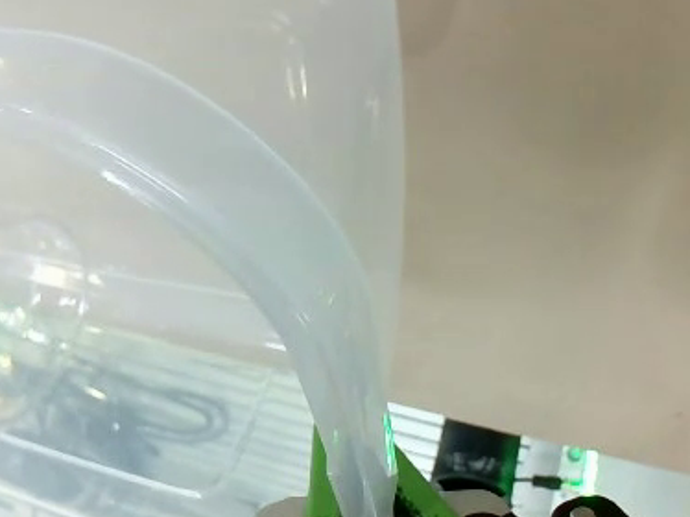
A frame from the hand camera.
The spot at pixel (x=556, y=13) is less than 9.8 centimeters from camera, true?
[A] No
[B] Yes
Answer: A
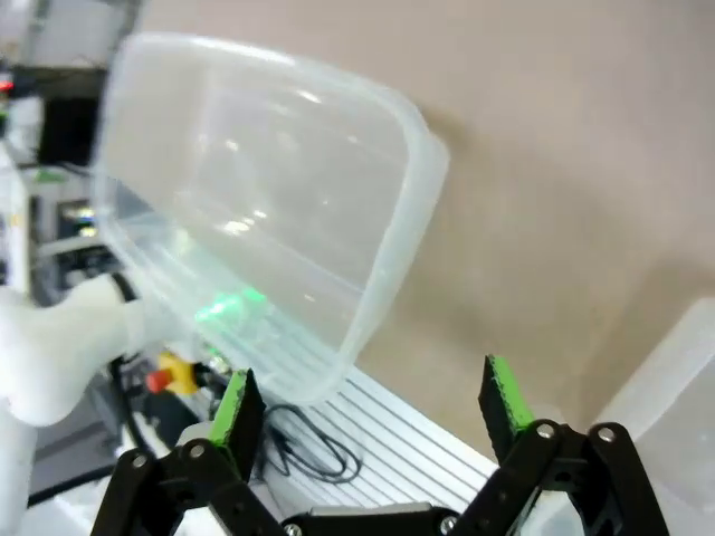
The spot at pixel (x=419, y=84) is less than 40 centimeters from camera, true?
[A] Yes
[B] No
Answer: A
